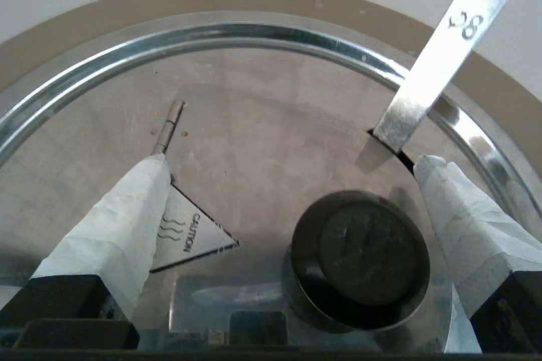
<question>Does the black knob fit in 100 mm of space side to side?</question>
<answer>yes</answer>
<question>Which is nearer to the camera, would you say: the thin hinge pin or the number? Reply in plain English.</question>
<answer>the number</answer>
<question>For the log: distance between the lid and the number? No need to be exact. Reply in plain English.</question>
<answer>About 92 mm, straight-line.</answer>
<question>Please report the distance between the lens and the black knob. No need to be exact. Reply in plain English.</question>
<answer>99 mm from the camera.</answer>
